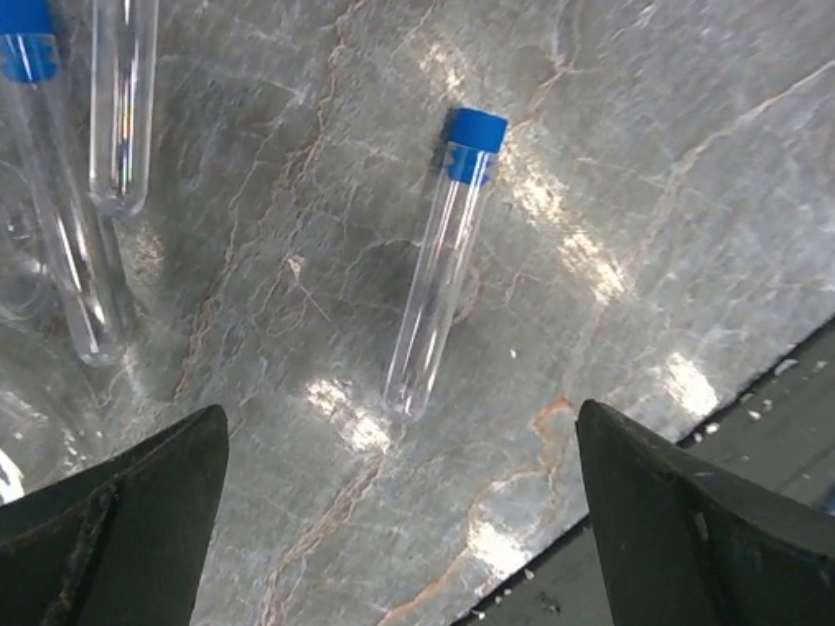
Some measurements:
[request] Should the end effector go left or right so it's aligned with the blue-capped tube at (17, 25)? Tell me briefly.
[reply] Easy: left.
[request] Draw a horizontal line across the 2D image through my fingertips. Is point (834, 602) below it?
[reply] Yes.
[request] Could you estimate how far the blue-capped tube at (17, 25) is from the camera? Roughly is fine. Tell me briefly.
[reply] 5in from the camera.
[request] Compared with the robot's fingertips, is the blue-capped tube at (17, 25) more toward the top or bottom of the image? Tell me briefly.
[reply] The blue-capped tube at (17, 25) is closer to the top edge than the robot's fingertips.
